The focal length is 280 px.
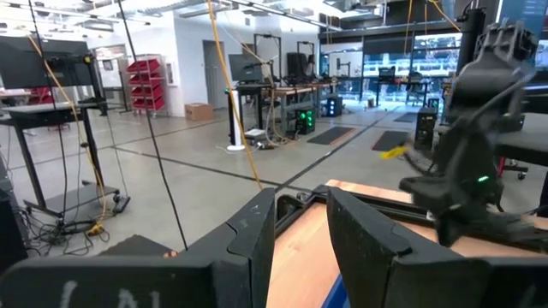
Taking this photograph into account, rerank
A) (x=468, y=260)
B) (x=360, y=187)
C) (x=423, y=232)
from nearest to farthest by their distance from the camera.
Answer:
(x=468, y=260) → (x=423, y=232) → (x=360, y=187)

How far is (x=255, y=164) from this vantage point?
388.4 centimetres

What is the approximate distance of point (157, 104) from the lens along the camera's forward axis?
697.2 centimetres

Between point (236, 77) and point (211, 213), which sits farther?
point (236, 77)

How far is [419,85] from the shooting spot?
5.948 metres

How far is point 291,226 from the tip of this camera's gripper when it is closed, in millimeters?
581

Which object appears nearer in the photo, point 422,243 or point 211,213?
point 422,243

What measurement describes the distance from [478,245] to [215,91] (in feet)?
23.488

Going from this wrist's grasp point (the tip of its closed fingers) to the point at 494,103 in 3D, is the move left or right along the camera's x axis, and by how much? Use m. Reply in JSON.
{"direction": "right", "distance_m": 0.275}

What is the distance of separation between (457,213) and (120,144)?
221.82 inches

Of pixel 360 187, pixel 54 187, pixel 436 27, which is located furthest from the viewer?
pixel 436 27

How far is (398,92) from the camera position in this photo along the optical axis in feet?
20.130

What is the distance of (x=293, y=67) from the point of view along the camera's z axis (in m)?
5.715

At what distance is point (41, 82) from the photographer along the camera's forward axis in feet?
6.699

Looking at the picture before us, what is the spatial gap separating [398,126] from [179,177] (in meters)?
4.347

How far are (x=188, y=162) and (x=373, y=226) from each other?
4141 mm

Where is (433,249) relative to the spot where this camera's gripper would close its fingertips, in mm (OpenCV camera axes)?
(25, 1, -49)

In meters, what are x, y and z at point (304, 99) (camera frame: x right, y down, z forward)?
(0.599, -1.216, 5.912)

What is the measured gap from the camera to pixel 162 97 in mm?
6957

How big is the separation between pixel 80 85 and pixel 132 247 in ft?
4.645

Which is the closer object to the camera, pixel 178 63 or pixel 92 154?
pixel 92 154

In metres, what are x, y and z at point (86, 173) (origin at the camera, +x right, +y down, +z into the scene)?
(-2.284, 0.199, 3.297)

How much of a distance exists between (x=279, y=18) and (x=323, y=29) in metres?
1.041

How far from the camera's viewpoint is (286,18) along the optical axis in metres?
6.392

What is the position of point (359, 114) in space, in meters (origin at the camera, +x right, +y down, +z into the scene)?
(1.972, -1.012, 6.586)

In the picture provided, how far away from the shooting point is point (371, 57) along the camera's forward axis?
6.084 m

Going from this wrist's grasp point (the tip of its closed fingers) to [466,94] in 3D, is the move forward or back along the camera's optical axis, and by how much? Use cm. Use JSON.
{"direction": "forward", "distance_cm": 27.4}
